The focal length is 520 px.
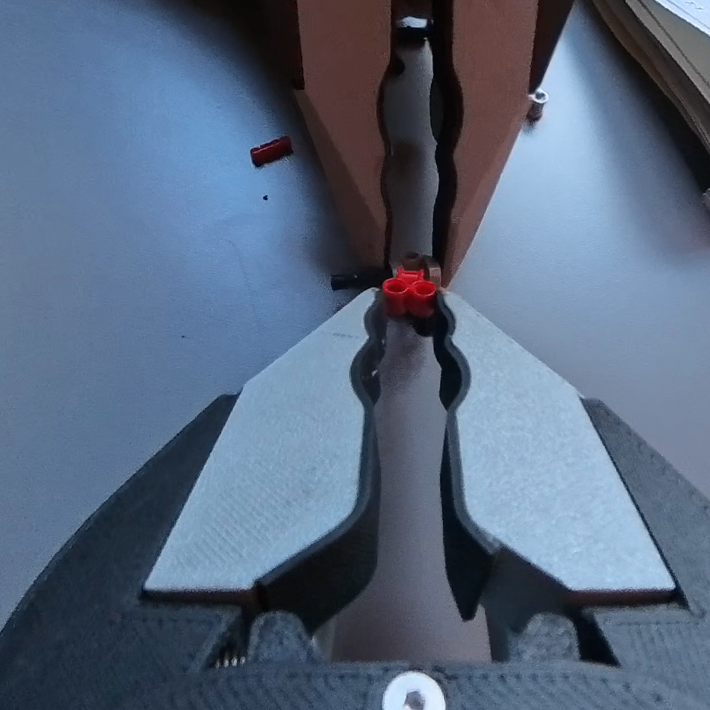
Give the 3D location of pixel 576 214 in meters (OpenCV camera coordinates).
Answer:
(0.088, -0.055, 0.194)

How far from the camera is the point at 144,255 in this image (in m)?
0.184

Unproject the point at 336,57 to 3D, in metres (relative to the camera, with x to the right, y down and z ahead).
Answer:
(-0.004, -0.080, 0.140)

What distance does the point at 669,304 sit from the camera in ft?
0.595

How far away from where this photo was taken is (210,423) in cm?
9.3

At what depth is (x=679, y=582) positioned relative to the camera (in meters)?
0.061

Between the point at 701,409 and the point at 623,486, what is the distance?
0.121m

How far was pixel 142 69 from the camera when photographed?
0.214 m

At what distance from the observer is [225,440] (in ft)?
0.290

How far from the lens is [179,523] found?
0.075 m

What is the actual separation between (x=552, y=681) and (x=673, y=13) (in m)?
0.246

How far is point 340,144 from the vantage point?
14.9cm

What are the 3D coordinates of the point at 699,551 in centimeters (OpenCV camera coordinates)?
(4.6, 2.6, 6.4)

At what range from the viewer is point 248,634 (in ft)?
0.211
